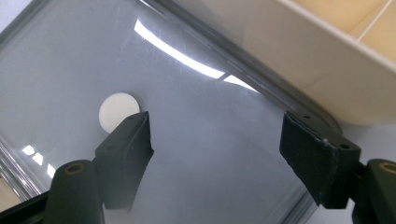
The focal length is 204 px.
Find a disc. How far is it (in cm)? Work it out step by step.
Position in the image: (118, 111)
Edges: (100, 121), (133, 97)
Apparent size = √((133 − 100)² + (121 − 97)²) = 41 px
Real size ≈ 3.4 cm
Distance = focal length × real size / apparent size = 204 × 3.4 / 41 = 16.9 cm
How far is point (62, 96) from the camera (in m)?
0.180
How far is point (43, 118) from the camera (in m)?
0.179
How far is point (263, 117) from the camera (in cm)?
15.6
